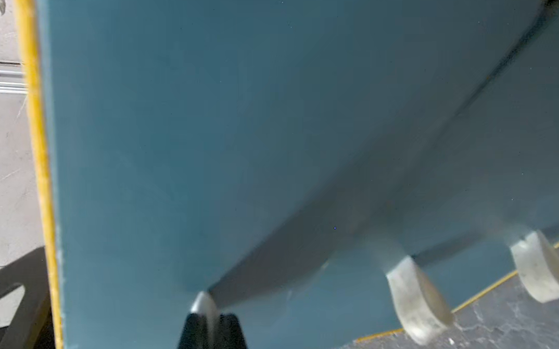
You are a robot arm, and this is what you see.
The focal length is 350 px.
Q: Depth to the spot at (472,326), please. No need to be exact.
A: Approx. 24 cm.
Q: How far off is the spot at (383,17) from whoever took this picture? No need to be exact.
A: Approx. 5 cm.
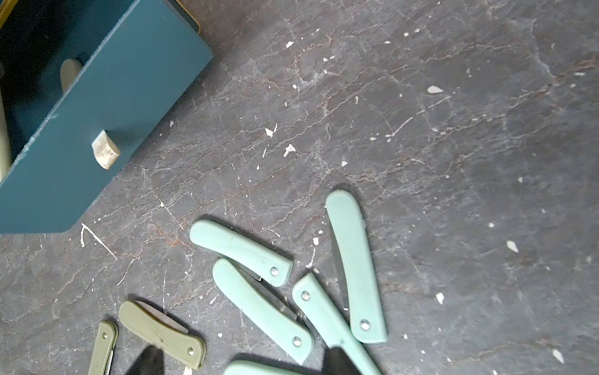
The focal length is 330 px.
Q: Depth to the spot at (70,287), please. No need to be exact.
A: Approx. 33 cm.
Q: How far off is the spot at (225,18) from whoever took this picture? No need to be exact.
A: Approx. 31 cm.
